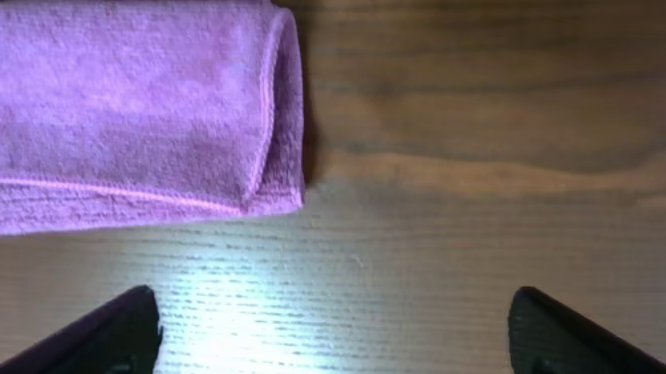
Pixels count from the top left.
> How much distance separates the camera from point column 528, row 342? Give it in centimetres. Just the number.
8.8
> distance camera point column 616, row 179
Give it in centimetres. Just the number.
18.4
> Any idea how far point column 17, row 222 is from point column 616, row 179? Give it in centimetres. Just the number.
26.3
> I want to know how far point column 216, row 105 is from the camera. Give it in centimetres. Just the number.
17.1
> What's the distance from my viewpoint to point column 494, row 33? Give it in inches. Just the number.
7.0
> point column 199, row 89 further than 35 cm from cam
No
